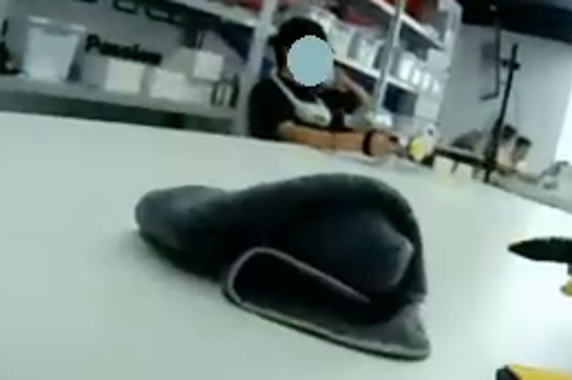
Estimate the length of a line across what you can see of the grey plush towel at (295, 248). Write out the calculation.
Physical span ≈ 25.0 cm
Opposite edges: (135, 213), (424, 277)
Apparent span = √((424 − 135)² + (277 − 213)²) = 296 px
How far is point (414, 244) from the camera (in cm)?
34.8
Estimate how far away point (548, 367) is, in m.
0.32
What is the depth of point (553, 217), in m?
1.37
